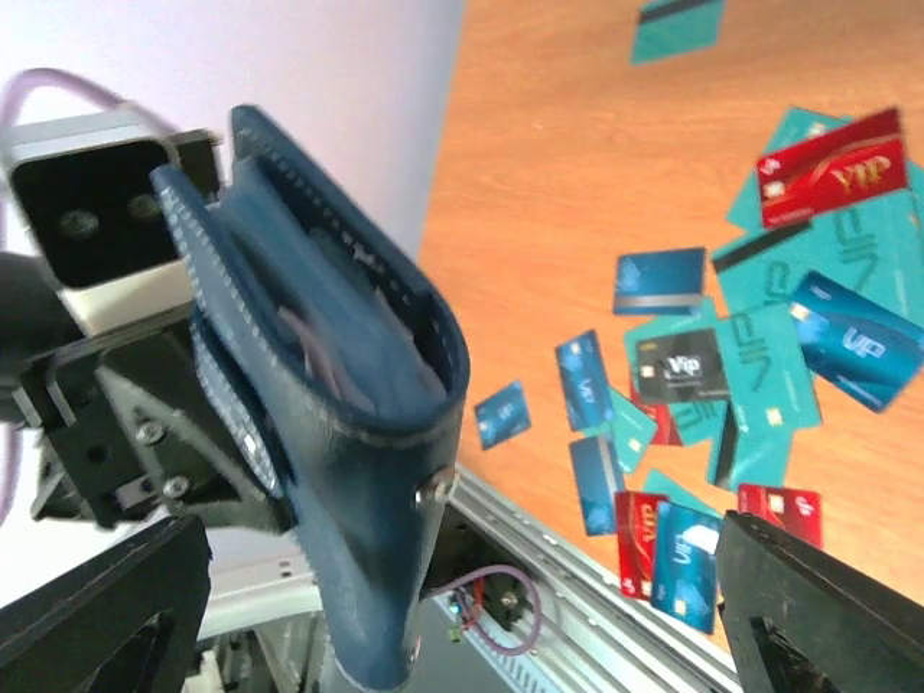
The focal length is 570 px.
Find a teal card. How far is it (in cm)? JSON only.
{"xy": [768, 376], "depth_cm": 38.9}
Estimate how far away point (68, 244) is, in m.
0.162
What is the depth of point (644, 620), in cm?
45.7
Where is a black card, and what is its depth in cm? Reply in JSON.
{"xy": [682, 368], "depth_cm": 44.4}
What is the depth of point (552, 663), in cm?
52.4
